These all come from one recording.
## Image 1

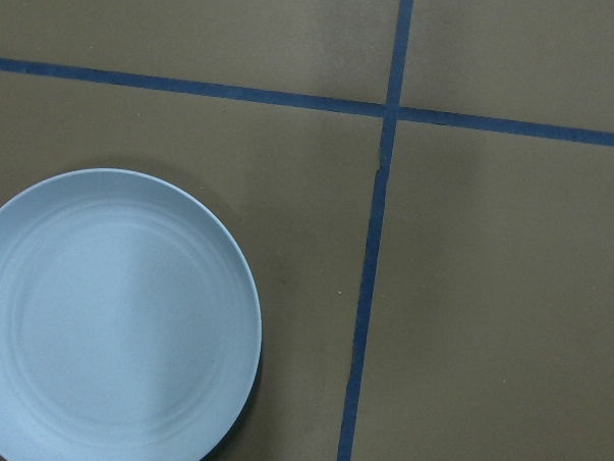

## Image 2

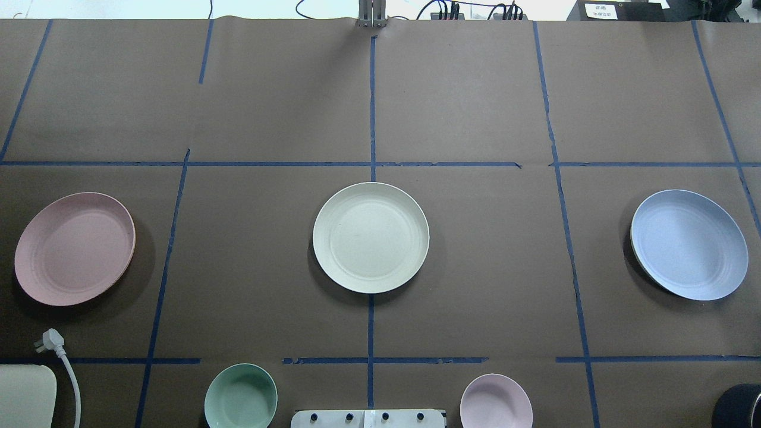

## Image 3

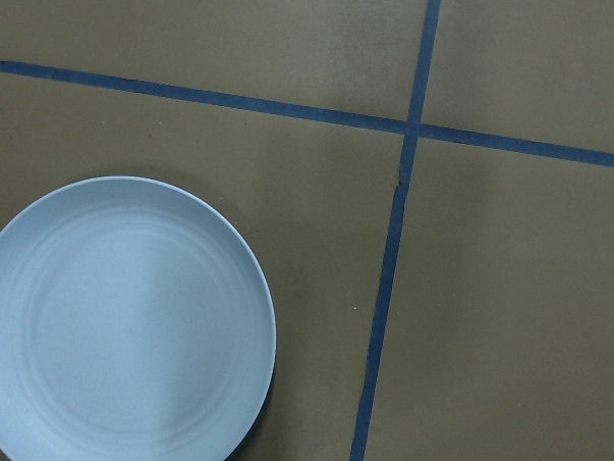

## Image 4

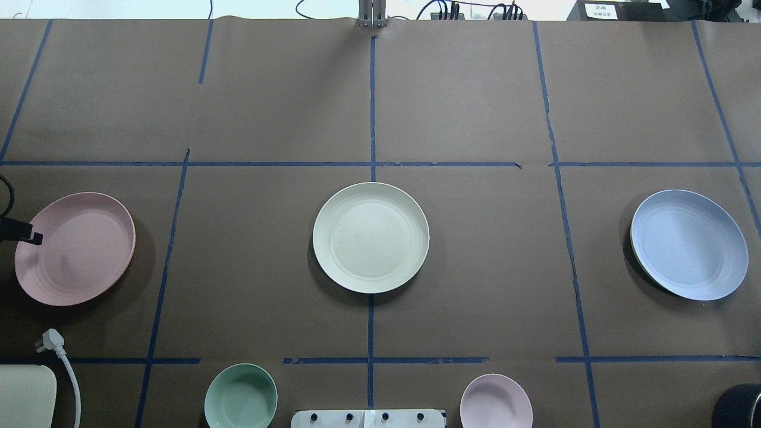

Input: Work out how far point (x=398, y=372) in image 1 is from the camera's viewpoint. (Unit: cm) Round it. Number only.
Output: 35
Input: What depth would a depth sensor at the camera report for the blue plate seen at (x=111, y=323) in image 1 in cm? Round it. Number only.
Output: 36
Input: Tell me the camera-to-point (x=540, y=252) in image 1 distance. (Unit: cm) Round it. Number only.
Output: 35
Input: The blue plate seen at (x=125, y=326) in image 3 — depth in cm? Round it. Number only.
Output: 36
